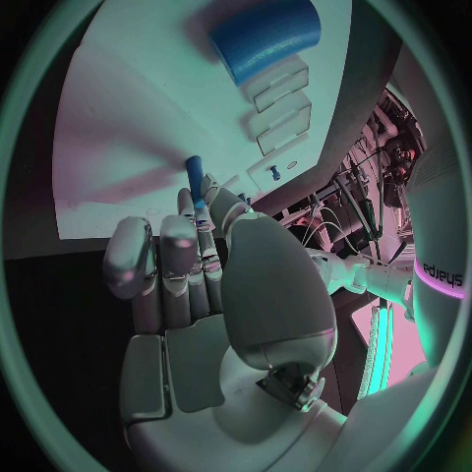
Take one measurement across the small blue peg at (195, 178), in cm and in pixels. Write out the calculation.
Actual span ≈ 4.7 cm
Edges: (192, 157), (199, 207)
Apparent span = sqrt((199 - 192)^2 + (207 - 157)^2) = 50 px
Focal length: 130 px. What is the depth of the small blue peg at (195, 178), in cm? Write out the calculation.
Distance from the camera = focal length * actual span / apparent span = 130 * 4.7 / 50 = 12.2 cm
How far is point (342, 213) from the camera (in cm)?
117.2
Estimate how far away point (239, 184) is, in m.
0.231
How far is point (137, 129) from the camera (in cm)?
7.5
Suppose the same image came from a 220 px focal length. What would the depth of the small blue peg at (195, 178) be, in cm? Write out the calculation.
Distance from the camera = focal length * actual span / apparent span = 220 * 4.7 / 50 = 20.7 cm
